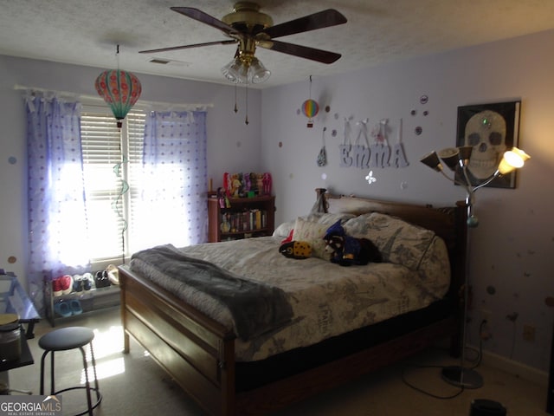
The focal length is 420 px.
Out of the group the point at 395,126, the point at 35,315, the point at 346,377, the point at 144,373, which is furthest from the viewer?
the point at 395,126

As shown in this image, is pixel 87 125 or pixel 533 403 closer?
pixel 533 403

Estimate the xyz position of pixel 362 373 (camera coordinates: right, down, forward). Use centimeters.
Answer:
(54, 104, 265)

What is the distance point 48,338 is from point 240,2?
2145mm

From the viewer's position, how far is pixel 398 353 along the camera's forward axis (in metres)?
2.87

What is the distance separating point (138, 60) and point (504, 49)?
2.97 meters

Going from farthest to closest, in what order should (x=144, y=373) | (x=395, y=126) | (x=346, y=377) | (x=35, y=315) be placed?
(x=395, y=126), (x=144, y=373), (x=346, y=377), (x=35, y=315)

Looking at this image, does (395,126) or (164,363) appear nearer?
(164,363)

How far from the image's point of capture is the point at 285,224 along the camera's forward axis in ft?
13.8

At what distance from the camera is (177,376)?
8.35ft

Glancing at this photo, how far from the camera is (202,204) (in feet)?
16.1

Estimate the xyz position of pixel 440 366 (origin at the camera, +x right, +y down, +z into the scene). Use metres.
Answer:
(1.23, 1.19, 3.17)

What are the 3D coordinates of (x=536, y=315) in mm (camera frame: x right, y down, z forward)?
(1812, 753, 2936)

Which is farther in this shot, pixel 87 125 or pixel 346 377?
pixel 87 125

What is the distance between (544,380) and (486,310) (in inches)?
22.6

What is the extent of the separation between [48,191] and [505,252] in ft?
12.8

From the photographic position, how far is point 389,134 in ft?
12.5

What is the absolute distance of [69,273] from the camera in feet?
13.3

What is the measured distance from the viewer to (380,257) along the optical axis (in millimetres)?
3189

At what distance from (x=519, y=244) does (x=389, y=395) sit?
141cm

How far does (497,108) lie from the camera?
302cm

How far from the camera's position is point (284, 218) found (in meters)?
5.14

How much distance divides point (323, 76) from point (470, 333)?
2805 millimetres
